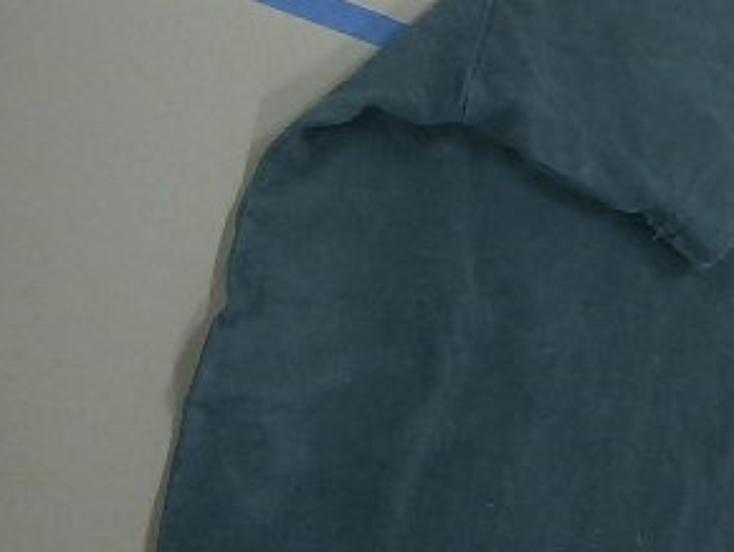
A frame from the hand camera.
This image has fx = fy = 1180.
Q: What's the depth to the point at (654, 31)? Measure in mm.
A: Roughly 387 mm
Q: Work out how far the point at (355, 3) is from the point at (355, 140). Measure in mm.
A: Roughly 44 mm
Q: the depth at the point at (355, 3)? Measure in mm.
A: Roughly 360 mm
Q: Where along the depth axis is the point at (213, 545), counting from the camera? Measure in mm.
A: Roughly 334 mm
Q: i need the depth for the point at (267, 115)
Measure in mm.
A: Roughly 349 mm
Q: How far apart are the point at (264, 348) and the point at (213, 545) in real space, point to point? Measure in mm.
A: Roughly 54 mm
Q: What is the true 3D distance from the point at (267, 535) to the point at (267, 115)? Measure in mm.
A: Roughly 119 mm
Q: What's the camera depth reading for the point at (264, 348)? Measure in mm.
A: Roughly 341 mm
